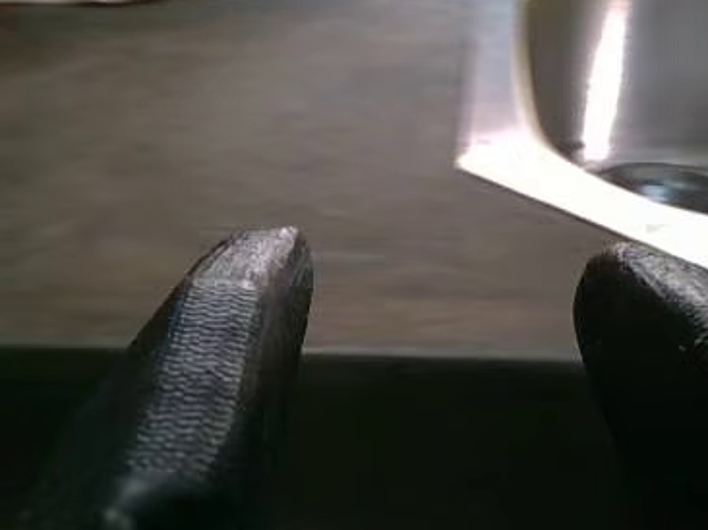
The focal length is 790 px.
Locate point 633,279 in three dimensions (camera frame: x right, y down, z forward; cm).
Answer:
(3.2, 0.2, 8.9)

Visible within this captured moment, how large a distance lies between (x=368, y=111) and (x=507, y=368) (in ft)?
0.613

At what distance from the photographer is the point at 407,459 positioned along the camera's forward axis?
0.693ft

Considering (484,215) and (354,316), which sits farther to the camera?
(484,215)

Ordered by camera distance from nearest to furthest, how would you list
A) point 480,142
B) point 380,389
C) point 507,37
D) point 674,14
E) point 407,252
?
point 380,389, point 407,252, point 480,142, point 507,37, point 674,14

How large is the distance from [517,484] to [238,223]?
124 mm

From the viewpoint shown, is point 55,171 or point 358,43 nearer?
point 55,171

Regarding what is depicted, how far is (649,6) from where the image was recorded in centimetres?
61.6

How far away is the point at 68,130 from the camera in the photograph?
365mm

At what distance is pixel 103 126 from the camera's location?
367mm

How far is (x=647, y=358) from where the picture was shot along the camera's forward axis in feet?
0.272

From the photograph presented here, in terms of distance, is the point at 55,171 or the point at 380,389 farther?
the point at 55,171

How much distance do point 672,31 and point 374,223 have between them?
0.485 metres

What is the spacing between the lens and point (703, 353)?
7.1 centimetres

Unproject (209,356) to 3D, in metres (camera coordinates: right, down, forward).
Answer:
(-0.012, 0.008, 0.069)

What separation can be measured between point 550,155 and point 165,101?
0.200 metres

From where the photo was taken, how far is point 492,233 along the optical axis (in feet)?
0.810

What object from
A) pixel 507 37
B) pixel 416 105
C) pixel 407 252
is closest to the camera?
pixel 407 252

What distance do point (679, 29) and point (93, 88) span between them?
0.472 metres

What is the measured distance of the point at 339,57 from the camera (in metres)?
0.433

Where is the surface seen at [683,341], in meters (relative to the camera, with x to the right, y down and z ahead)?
(0.032, 0.007, 0.075)

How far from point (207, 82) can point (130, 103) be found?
4.2 centimetres

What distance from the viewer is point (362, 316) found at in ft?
0.706
